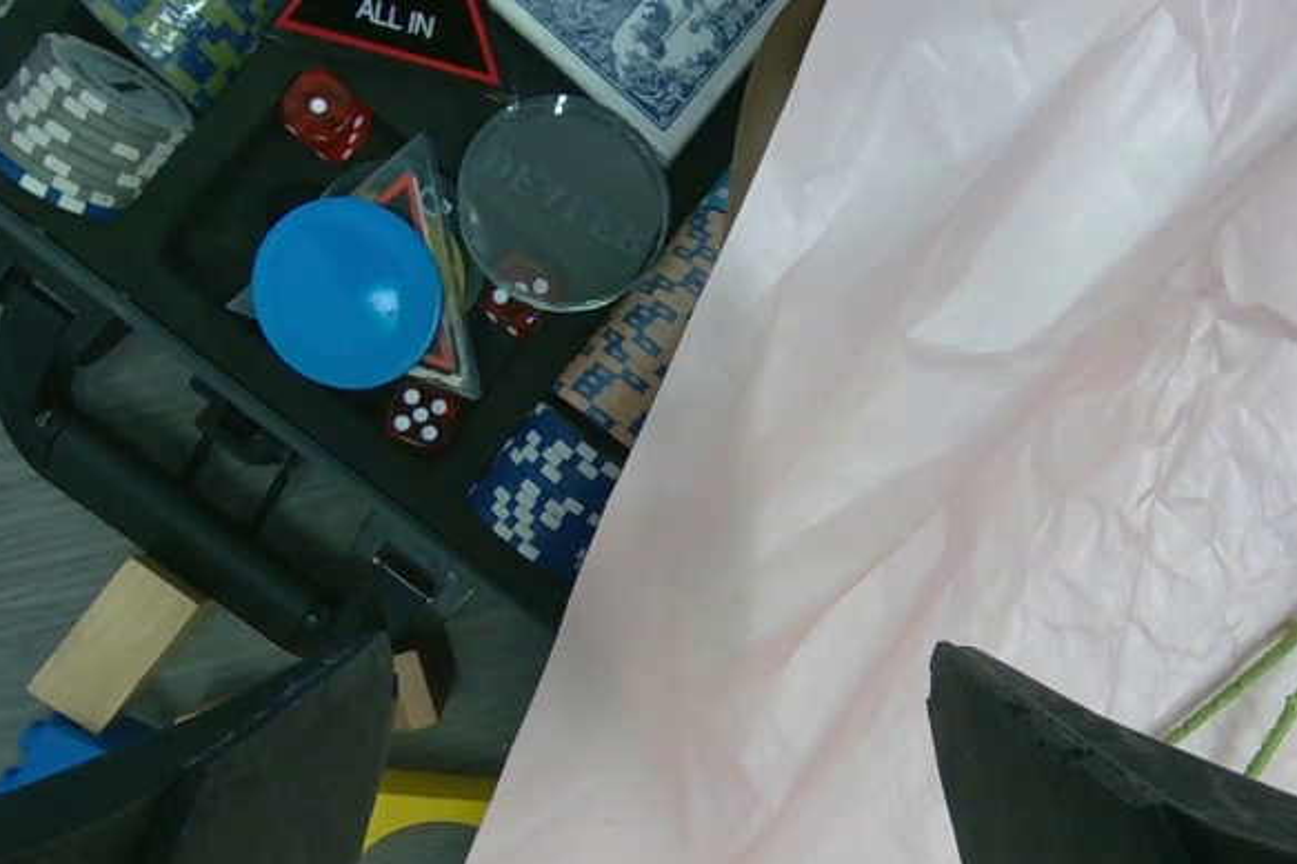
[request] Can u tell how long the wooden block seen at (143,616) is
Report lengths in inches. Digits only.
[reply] 2.0
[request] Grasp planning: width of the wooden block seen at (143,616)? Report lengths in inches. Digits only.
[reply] 1.0
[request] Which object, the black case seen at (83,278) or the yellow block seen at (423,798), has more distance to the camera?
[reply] yellow block
